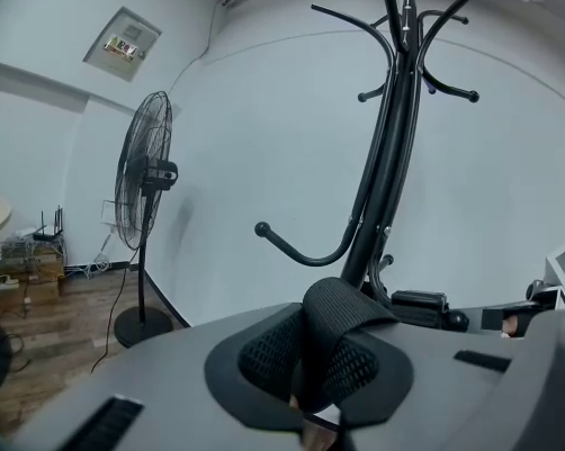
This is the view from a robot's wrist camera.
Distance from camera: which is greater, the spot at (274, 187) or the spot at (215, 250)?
My answer is the spot at (215, 250).
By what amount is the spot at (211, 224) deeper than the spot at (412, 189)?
The spot at (211, 224) is 47.1 cm farther back.
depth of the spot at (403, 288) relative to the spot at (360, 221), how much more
31.1 cm behind.
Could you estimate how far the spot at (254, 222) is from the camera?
Estimated at 81.4 cm.
